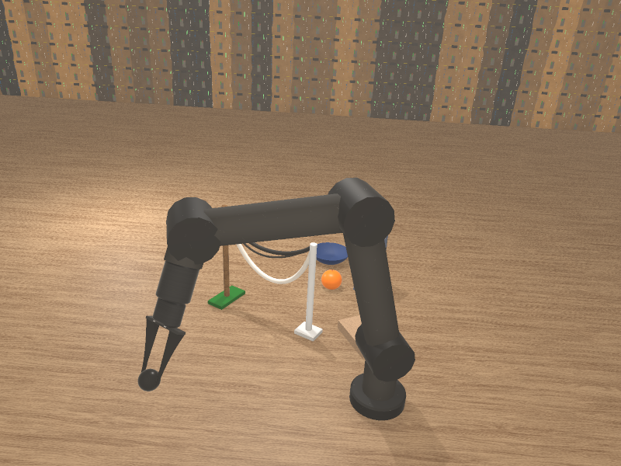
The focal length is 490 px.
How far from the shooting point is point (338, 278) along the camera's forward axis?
1573 millimetres

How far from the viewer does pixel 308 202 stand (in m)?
0.91

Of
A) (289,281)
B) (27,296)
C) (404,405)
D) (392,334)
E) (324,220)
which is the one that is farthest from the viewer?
(27,296)

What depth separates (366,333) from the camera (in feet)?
3.42

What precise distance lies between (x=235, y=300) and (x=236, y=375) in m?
0.34

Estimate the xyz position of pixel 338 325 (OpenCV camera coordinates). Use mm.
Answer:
(79, 265, 1401)

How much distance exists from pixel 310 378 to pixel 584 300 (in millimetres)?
1005

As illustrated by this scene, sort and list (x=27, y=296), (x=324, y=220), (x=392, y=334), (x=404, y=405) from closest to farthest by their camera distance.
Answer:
(x=324, y=220), (x=392, y=334), (x=404, y=405), (x=27, y=296)

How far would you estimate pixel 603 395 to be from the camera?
120.7 centimetres

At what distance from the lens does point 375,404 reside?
1094mm

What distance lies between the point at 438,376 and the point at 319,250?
0.71 metres

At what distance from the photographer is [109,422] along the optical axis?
1.05 metres

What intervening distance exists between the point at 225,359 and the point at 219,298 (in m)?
0.27

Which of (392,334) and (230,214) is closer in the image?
(230,214)

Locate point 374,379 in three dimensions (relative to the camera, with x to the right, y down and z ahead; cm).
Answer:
(14.3, 32.7, 108.5)

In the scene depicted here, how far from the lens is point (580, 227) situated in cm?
219.5

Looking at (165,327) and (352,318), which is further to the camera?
(352,318)

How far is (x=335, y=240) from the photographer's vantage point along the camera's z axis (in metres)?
1.94

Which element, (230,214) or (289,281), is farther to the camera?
(289,281)

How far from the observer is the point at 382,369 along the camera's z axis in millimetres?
1039

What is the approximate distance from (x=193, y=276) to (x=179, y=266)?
3.6cm

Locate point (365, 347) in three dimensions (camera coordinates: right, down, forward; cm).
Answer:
(12.0, 25.2, 106.9)

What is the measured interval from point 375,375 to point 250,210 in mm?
448
